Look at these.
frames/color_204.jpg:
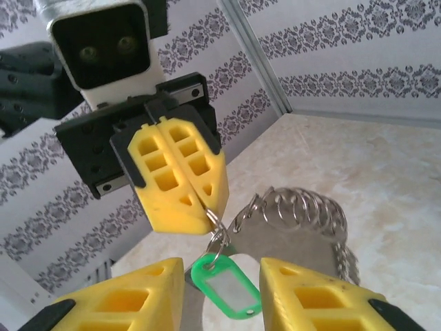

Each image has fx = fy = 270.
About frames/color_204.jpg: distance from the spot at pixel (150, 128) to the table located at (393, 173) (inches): 18.5
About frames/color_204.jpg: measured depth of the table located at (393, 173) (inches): 18.6
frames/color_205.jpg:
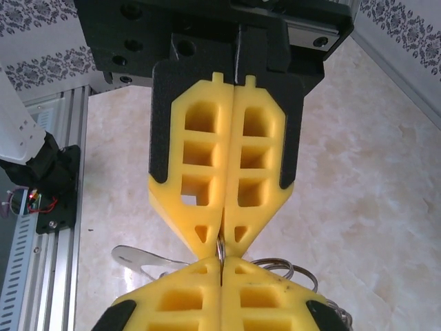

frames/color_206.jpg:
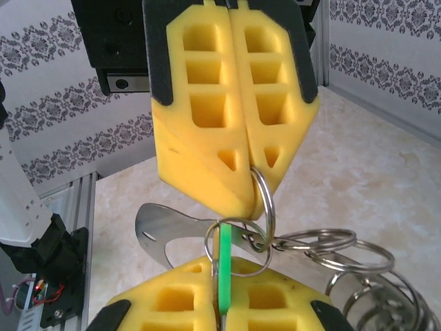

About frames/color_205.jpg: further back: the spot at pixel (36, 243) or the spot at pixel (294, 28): spot at pixel (36, 243)
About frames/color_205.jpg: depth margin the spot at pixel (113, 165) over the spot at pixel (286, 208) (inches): 4.0
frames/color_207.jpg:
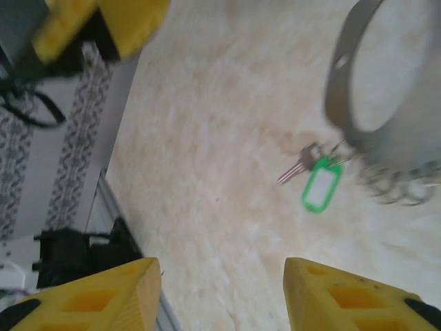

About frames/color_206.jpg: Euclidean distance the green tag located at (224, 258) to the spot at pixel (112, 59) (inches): 3.9
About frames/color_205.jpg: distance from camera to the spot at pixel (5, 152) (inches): 15.5
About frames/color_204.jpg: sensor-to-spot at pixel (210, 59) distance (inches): 31.1
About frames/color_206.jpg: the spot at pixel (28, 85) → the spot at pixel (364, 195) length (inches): 29.2
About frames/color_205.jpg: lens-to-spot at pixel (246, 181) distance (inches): 3.9
